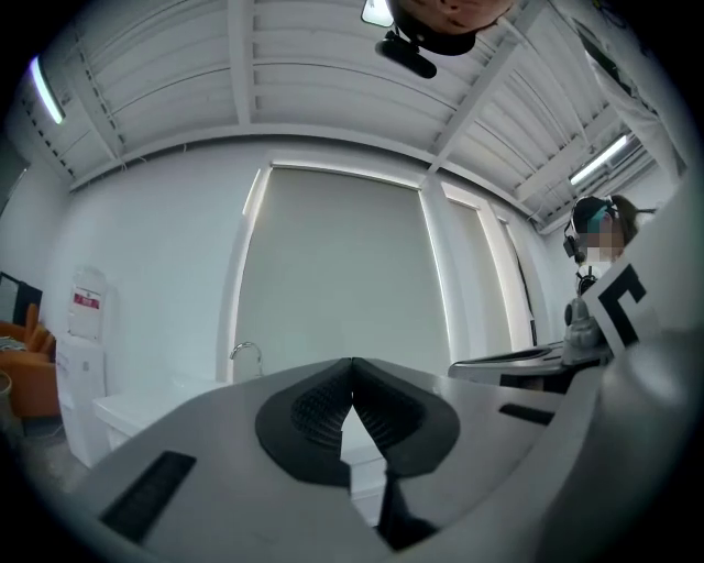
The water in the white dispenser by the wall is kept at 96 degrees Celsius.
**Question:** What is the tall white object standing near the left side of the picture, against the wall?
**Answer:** A water dispenser

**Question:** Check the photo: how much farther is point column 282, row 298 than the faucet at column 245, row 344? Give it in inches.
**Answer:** 14.2 in

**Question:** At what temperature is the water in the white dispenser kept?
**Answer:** It is kept at 96 degrees Celsius.

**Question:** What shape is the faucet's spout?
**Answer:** It is curved over like a hook.

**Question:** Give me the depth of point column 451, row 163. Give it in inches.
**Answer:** 54.8 in

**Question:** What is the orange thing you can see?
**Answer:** A chair or sofa

